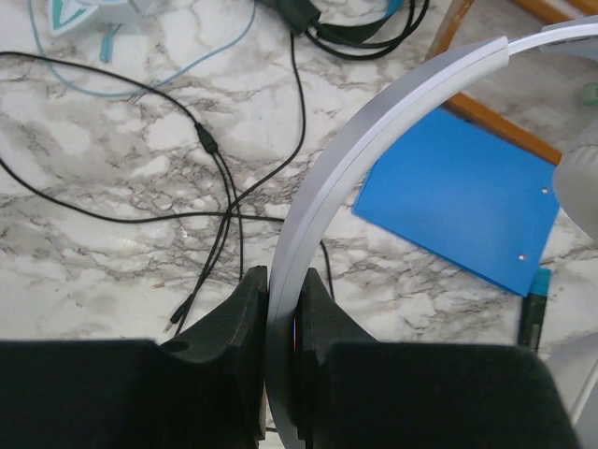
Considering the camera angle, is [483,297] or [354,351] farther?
[483,297]

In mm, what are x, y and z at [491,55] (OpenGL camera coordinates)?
(44, 40, -84)

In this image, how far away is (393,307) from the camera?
16.41 inches

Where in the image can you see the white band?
(374,140)

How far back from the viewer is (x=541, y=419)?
1.18 inches

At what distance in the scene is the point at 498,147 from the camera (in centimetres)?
43.7

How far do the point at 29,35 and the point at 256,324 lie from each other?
0.454 meters

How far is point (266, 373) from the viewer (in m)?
0.107

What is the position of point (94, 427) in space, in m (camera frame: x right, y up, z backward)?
(-0.017, -0.017, -0.030)

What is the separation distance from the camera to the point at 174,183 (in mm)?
390

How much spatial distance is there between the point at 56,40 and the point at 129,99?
0.096 metres

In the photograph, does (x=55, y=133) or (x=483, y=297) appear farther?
(x=483, y=297)

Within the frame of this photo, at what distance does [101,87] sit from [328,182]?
0.393 metres

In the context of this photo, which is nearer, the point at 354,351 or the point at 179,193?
the point at 354,351

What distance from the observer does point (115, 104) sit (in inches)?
15.22

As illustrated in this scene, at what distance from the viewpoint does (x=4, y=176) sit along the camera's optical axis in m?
0.364

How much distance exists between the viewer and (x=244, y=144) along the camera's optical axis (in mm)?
405

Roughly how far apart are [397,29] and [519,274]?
1.075 feet
